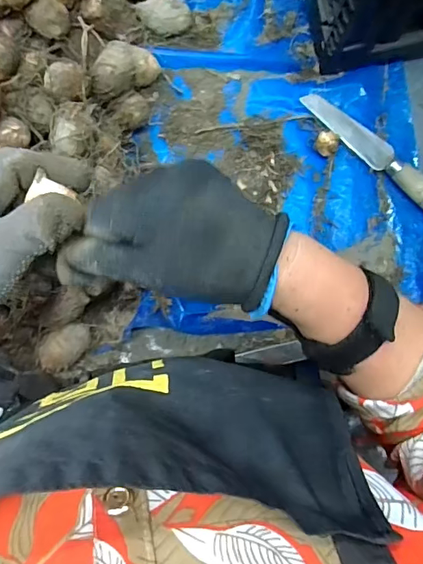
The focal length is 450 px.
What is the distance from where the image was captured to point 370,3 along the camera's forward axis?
14.18 inches

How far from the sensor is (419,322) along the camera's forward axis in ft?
0.906

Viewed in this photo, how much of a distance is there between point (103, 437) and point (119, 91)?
0.325 meters

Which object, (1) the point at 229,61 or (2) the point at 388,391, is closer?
(2) the point at 388,391

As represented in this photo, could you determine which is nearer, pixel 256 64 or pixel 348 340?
pixel 348 340

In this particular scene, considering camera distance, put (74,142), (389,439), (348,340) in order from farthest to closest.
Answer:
(74,142), (389,439), (348,340)

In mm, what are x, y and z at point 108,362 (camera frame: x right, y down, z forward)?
(-100, 78, 440)

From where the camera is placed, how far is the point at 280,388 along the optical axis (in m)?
0.241

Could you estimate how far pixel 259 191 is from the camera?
0.460 metres

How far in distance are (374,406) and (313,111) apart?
0.318 m

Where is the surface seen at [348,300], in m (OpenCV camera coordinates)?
(0.077, 0.011, 0.256)

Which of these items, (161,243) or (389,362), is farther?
(389,362)

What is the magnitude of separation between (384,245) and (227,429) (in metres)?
0.338

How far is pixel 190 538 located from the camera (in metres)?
0.173

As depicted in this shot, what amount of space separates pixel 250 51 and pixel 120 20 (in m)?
0.133

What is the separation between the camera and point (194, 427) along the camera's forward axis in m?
0.208

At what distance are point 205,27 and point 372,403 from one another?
38.3 centimetres

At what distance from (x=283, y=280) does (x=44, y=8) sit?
0.302 meters

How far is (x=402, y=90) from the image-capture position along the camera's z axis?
485mm

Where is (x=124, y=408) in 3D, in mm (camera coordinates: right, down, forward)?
(-39, 56, 202)

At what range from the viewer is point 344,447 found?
21.8 centimetres

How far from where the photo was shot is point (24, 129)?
0.355 metres

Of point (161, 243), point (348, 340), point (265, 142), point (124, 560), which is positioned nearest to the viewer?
point (124, 560)
